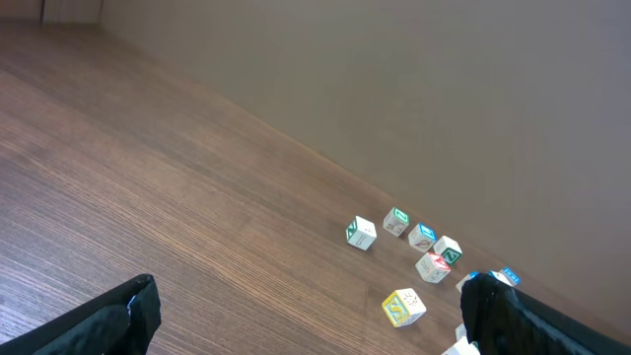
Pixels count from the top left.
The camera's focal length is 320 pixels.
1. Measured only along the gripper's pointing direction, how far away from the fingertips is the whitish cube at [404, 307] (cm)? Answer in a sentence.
The forward distance from the fingertips along the approach axis to the whitish cube at [404, 307] is 18.0 centimetres.
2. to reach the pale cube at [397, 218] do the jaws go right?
yep
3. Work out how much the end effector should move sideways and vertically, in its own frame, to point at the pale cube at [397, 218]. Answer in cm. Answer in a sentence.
The alignment correction needed for the pale cube at [397, 218] in the tool frame is 12.8 centimetres right and 21.0 centimetres down.
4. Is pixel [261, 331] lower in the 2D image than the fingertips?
Yep.
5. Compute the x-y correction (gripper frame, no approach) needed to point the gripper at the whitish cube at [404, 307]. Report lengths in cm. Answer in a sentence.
To line the gripper up with the whitish cube at [404, 307] in its own frame, it should move 9.6 centimetres right and 20.7 centimetres down.
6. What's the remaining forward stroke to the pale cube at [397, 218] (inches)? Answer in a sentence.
The forward distance from the fingertips along the approach axis to the pale cube at [397, 218] is 14.2 inches.
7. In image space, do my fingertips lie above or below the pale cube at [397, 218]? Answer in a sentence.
The fingertips appear below the pale cube at [397, 218] in the camera image.
